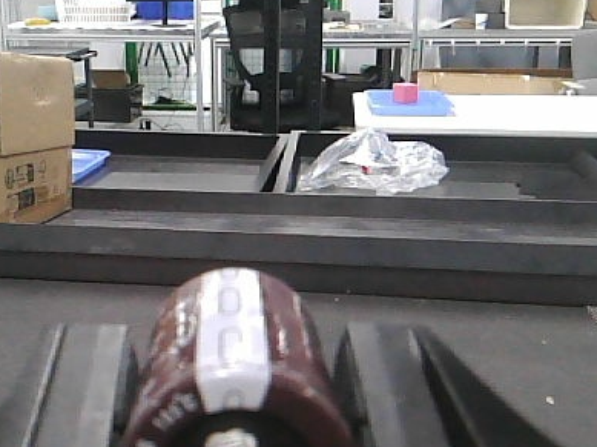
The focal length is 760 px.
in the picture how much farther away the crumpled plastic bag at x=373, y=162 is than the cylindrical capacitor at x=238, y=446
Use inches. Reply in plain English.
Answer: Roughly 57 inches farther from the camera.
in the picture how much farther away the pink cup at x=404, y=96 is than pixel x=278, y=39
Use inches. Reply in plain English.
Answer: Roughly 12 inches farther from the camera.
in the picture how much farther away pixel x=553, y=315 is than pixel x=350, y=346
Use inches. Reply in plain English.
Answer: Roughly 31 inches farther from the camera.
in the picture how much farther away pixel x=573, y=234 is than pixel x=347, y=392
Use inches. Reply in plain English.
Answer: Roughly 39 inches farther from the camera.
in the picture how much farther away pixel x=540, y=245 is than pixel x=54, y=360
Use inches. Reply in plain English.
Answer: Roughly 31 inches farther from the camera.
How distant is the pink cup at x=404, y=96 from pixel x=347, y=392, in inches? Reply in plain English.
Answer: Estimated: 81 inches.
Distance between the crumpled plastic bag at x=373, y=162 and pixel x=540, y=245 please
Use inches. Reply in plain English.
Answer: 27 inches or so.
